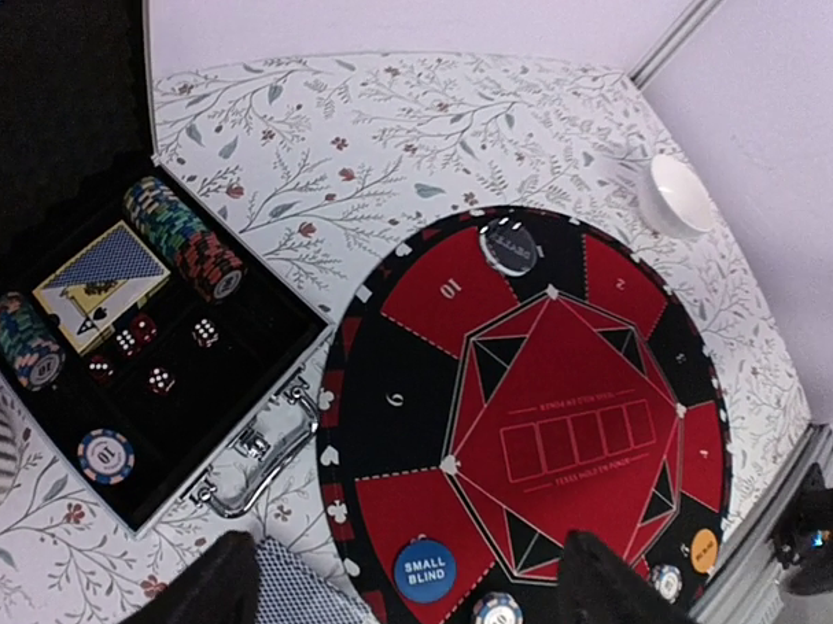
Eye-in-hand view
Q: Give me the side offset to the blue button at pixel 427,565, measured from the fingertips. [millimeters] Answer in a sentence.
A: To line the gripper up with the blue button at pixel 427,565, it needs to move 14 mm right.
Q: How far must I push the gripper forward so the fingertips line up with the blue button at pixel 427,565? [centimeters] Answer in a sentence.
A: Ignoring sideways offset, the blue button at pixel 427,565 is ahead of the fingertips along the tool axis by 14.3 cm.
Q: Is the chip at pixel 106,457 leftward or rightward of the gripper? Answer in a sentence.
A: To bring the tool in line with the chip at pixel 106,457, nudge it left.
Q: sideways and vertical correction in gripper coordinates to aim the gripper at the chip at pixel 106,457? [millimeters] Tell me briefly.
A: You'd move 199 mm left and 104 mm down.
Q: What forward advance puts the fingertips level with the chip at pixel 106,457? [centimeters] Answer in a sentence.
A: Moving straight along its axis, the tool tip reaches the level of the chip at pixel 106,457 after 13.0 cm.
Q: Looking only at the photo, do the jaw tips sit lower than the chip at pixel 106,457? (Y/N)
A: Y.
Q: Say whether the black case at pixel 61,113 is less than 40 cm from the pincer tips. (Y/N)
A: Y
